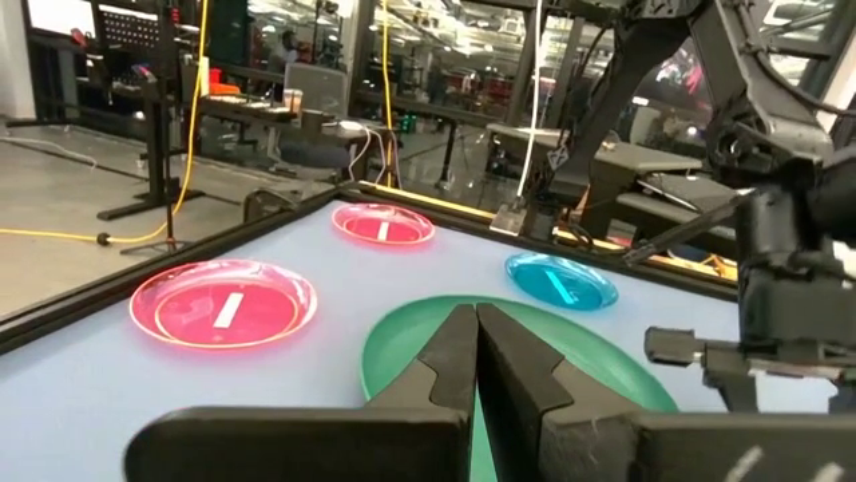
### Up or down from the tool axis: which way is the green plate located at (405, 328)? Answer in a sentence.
To aim directly at the green plate located at (405, 328), the end effector must shift, in its own frame, down.

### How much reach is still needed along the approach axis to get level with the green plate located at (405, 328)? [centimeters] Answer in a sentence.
The along-axis distance from the fingertips to the green plate located at (405, 328) works out to 27.1 centimeters.

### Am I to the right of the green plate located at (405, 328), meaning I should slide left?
yes

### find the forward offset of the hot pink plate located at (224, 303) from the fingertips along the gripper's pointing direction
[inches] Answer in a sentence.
The fingertips would draw even with the hot pink plate located at (224, 303) after a forward move of 10.4 inches.

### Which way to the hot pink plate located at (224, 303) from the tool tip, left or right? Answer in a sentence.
Compared with the jaws, the hot pink plate located at (224, 303) is off to the left.

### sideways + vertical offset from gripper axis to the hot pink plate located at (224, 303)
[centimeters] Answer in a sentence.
The sideways and vertical offset from the gripper's axis to the hot pink plate located at (224, 303) is 20.6 centimeters to the left and 13.4 centimeters down.

